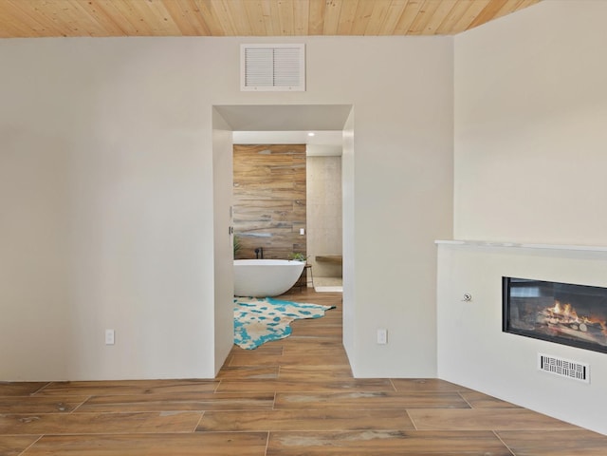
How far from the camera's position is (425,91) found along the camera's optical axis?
8.57ft

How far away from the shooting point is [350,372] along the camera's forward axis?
2.70 metres

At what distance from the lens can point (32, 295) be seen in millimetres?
2602

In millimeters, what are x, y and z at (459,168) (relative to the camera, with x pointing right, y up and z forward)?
(1192, 453, 2605)

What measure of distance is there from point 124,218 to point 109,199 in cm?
18

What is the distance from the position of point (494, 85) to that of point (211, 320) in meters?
2.72

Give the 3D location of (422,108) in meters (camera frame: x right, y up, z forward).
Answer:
(0.91, 0.91, 2.62)

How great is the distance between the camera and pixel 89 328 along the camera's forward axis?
261 centimetres

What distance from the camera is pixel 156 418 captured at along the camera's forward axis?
210cm

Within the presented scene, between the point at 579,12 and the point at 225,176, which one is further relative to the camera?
the point at 225,176

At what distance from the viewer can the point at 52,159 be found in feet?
8.48

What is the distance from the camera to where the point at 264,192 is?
6031mm

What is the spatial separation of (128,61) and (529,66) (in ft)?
9.43

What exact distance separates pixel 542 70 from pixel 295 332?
3.09m

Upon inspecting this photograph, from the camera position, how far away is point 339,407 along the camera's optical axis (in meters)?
2.21

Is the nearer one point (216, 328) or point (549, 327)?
point (549, 327)

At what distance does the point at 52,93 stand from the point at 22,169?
0.62 meters

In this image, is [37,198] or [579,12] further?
[37,198]

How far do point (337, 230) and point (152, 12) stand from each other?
5.66 meters

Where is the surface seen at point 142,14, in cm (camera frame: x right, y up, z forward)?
(-108, 143, 229)

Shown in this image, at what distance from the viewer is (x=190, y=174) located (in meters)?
2.60
